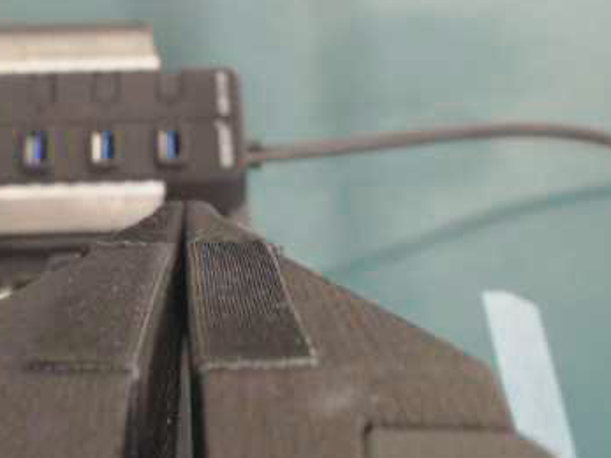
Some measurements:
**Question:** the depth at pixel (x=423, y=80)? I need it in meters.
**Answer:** Roughly 0.452 meters.

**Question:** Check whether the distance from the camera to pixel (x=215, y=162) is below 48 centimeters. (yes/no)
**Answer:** Yes

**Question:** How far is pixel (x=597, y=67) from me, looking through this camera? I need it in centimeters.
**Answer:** Depth: 46.3 centimeters.

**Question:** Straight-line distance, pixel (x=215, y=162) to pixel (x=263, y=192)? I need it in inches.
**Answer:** Close to 2.6 inches.

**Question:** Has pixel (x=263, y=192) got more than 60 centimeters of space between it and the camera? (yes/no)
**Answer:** No

